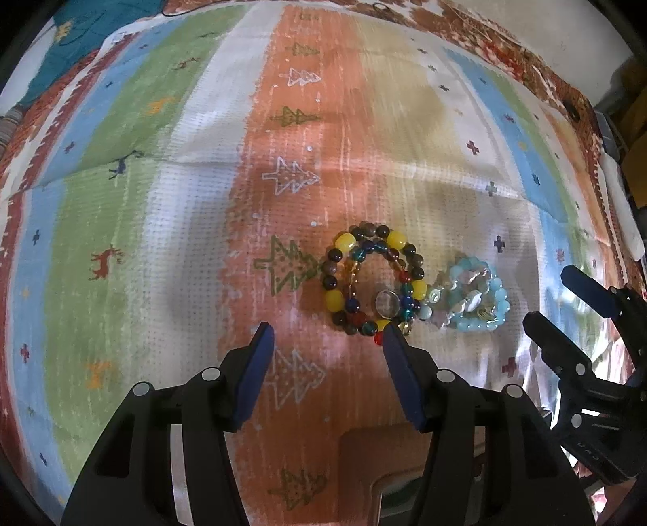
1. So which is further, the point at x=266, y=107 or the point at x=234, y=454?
the point at x=266, y=107
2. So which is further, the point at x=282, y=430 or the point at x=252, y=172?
the point at x=252, y=172
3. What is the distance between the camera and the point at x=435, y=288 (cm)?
17.4 centimeters
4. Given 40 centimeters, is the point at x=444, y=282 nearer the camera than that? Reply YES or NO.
YES
